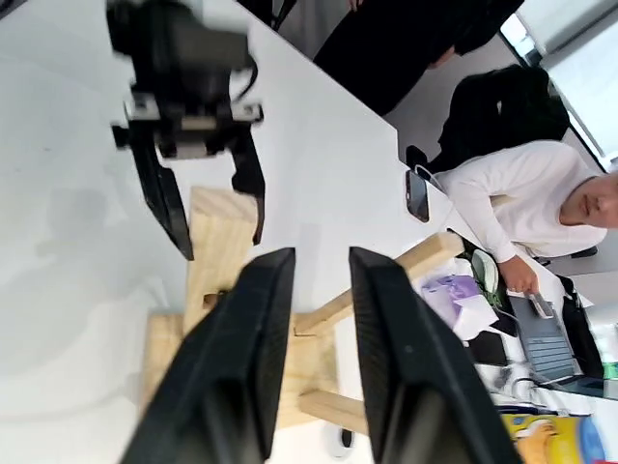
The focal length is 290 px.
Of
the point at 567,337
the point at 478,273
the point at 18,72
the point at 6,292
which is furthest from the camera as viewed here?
the point at 567,337

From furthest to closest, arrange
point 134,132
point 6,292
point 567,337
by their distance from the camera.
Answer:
point 567,337, point 6,292, point 134,132

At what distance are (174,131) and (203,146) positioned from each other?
26 mm

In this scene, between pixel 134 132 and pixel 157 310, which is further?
pixel 157 310

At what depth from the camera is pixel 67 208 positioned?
313 millimetres

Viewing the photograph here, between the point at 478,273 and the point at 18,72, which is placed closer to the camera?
the point at 18,72

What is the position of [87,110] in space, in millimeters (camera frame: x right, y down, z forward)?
(-277, -166, 358)

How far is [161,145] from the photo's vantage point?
0.730 ft

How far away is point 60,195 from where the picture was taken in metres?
0.313

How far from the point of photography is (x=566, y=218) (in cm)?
87.6

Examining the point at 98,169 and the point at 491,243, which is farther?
the point at 491,243

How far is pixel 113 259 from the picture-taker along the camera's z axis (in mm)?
323

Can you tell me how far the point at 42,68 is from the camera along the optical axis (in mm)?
344

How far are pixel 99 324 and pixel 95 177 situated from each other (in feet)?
0.551

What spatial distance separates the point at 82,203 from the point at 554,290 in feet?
4.743

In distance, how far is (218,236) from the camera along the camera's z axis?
7.63 inches

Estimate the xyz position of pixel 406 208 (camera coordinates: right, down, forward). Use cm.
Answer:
(22.9, -9.3, 72.3)

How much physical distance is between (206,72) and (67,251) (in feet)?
0.815

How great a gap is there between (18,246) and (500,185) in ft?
3.316

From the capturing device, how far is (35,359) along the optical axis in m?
0.259

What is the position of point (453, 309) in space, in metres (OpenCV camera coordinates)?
(0.277, 0.126, 0.582)

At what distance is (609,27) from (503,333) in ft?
5.984

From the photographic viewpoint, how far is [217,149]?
0.243 metres
